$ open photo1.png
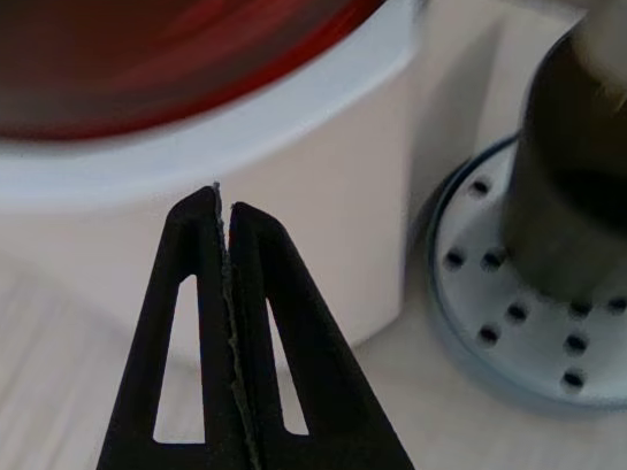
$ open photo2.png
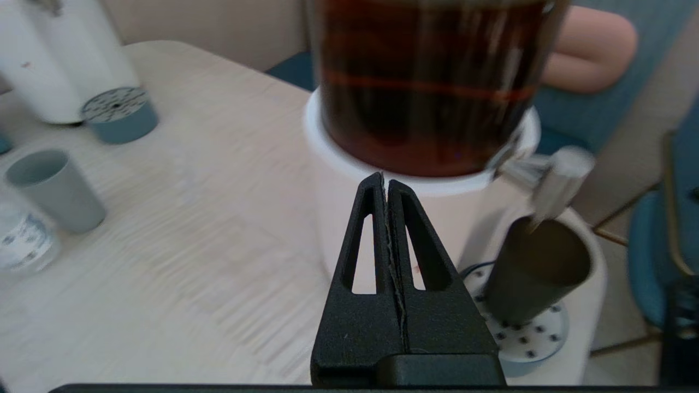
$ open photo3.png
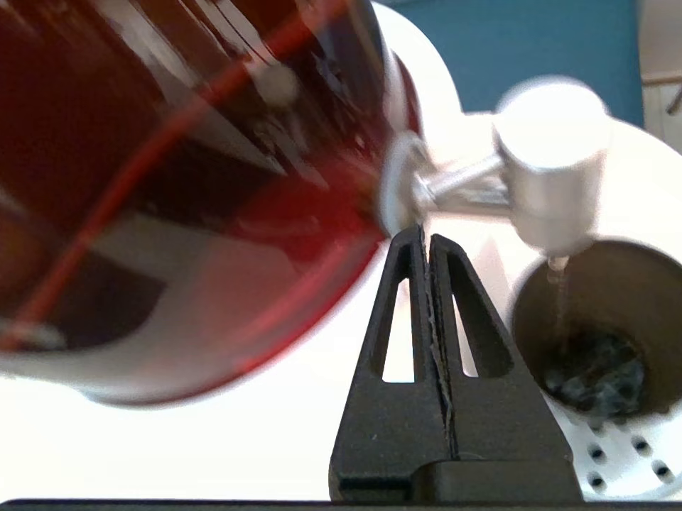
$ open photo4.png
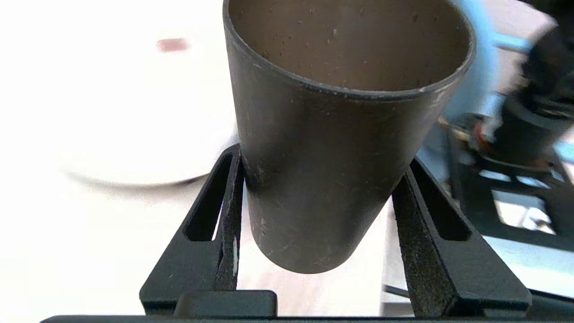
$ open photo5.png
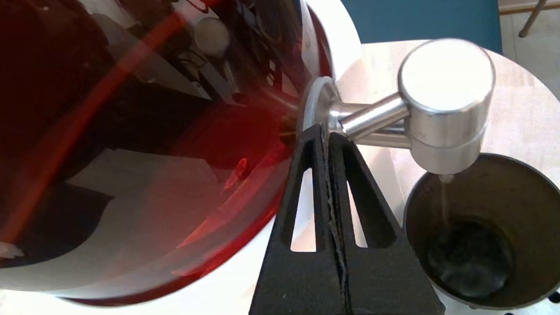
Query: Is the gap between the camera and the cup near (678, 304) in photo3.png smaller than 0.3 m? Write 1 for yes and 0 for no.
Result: 1
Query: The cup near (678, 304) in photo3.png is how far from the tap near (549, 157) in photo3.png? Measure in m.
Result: 0.140 m.
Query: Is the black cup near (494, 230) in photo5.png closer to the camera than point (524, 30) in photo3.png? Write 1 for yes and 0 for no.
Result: 1
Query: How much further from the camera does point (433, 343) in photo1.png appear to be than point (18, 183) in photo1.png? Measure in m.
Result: 0.217 m.
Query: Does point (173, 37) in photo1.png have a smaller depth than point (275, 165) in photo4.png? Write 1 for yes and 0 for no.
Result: 0
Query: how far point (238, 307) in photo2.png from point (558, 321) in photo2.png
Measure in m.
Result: 0.377 m.
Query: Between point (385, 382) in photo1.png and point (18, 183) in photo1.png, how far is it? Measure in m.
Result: 0.247 m.
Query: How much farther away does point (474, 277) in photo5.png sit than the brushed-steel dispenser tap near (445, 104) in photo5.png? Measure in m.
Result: 0.162 m.
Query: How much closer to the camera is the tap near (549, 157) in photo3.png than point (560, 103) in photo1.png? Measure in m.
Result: 0.162 m.
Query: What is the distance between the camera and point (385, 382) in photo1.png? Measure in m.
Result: 0.368 m.
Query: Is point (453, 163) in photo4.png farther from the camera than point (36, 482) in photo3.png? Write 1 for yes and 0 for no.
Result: 0
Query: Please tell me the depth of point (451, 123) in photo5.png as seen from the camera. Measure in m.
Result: 0.103 m.
